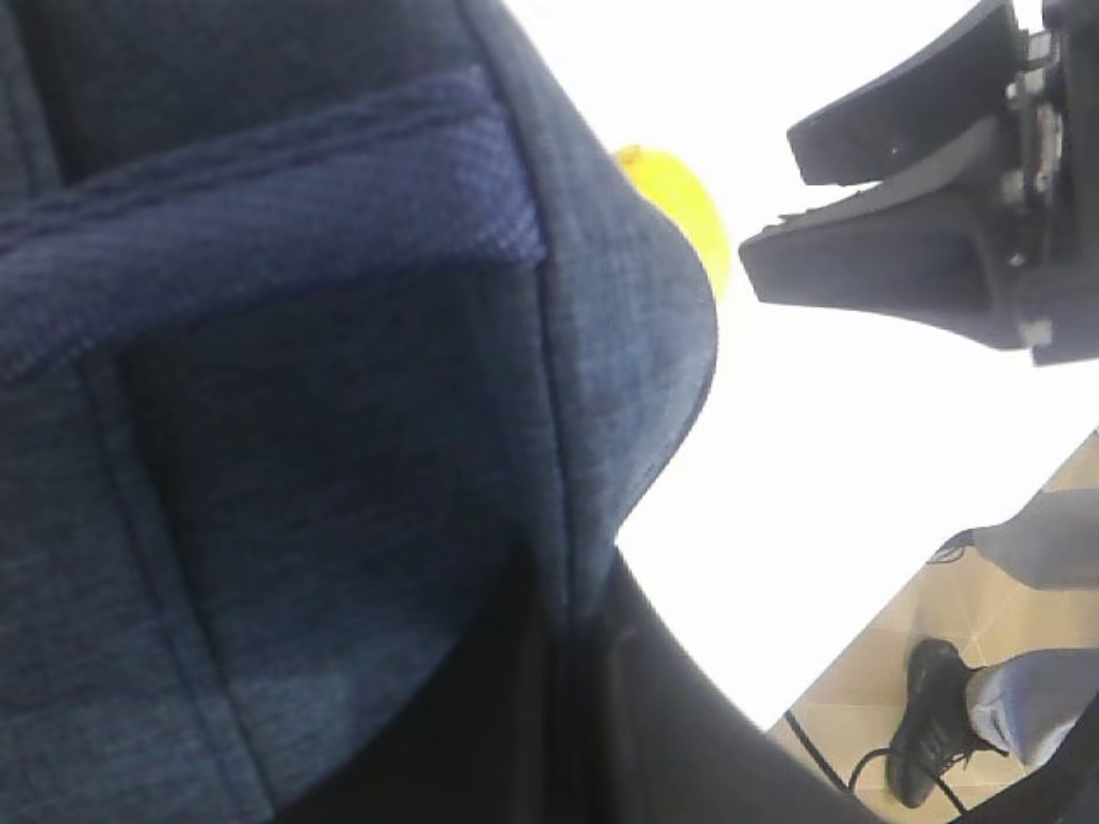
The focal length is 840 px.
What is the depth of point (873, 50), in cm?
37.3
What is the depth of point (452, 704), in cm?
7.8
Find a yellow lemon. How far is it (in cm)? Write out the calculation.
Location: (658, 172)
Edge pixels: (639, 146), (729, 268)
Size in pixels = √((729 − 639)² + (268 − 146)²) = 152 px
Actual size ≈ 5.0 cm
Distance = focal length × actual size / size in pixels = 840 × 5.0 / 152 = 27.6 cm
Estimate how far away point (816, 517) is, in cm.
38.2
